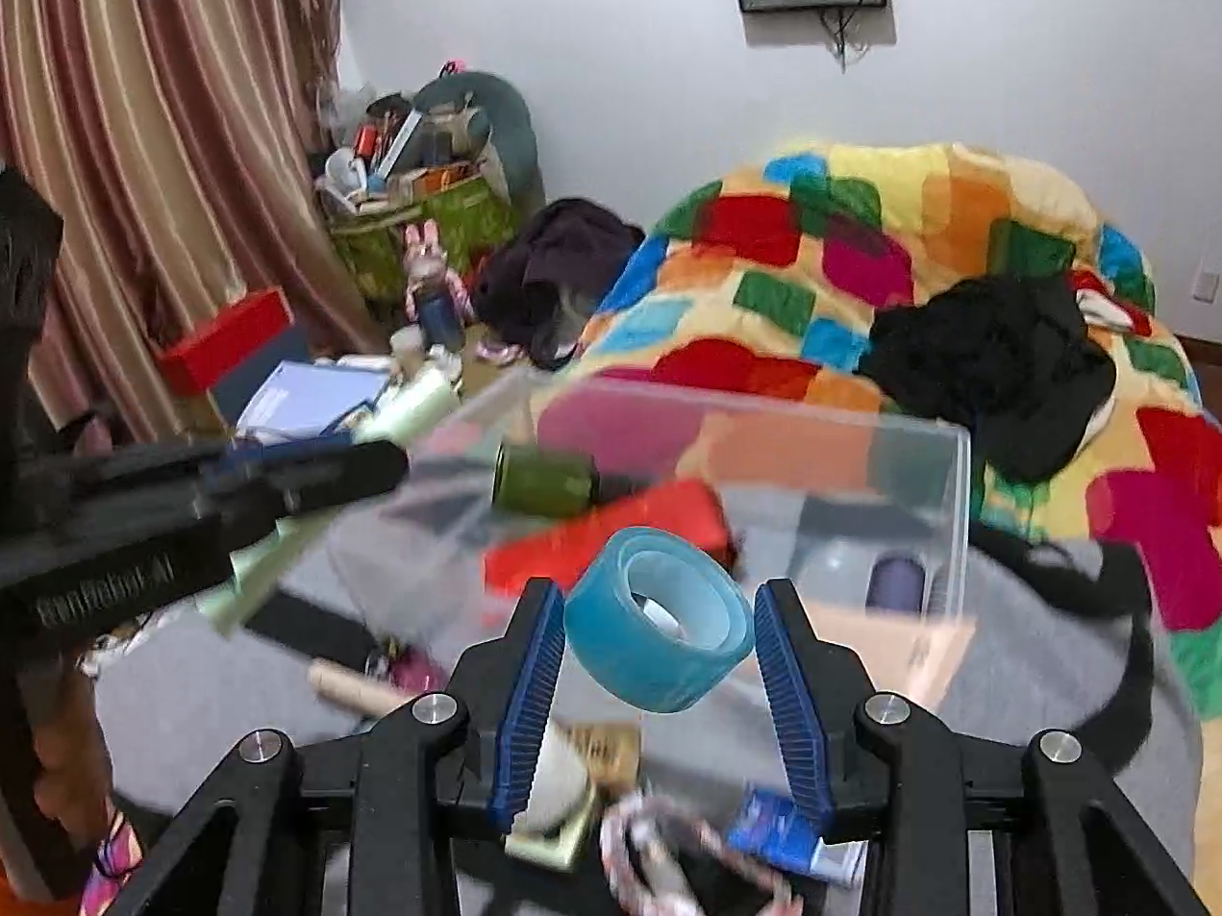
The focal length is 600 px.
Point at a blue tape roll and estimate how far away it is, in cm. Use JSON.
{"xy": [657, 669], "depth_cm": 11.0}
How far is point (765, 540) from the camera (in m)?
0.309
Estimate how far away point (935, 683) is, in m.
0.143
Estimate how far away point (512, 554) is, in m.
0.308
